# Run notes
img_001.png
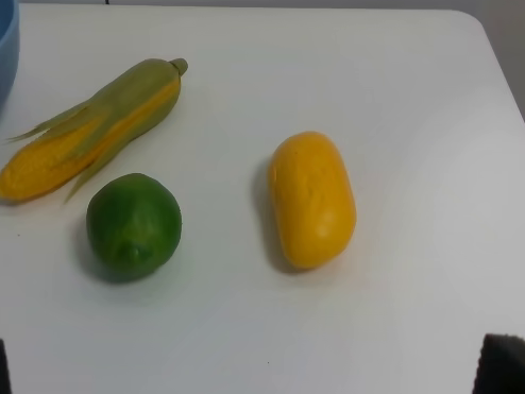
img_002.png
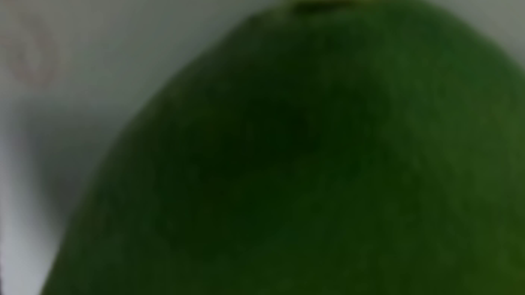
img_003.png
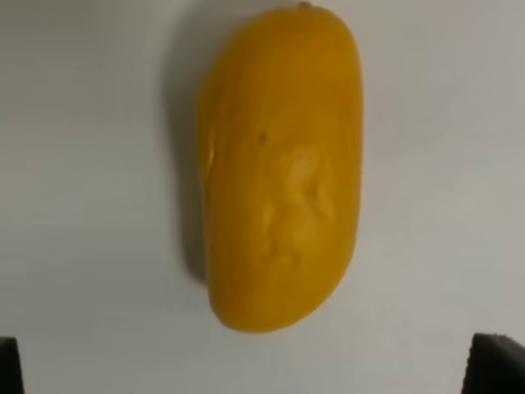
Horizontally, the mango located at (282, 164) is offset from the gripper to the right.
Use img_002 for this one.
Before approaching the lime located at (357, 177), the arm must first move 0 cm to the right and 3 cm up.
